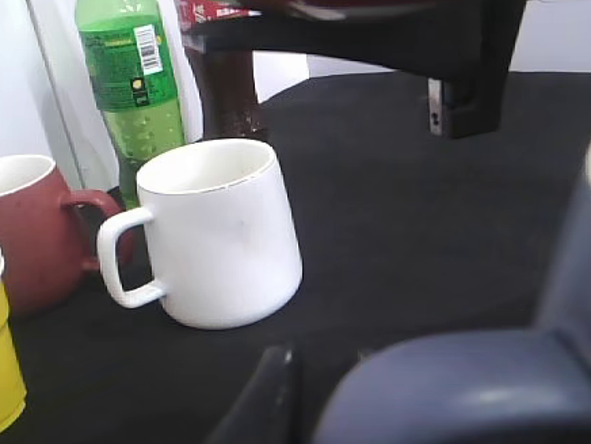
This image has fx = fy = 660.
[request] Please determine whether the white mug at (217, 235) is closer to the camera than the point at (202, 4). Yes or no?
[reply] yes
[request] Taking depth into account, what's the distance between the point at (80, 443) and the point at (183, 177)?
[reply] 170 millimetres
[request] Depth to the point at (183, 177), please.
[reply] 418 millimetres
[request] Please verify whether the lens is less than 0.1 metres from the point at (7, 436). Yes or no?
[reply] no
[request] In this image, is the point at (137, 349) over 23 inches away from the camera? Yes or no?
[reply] no
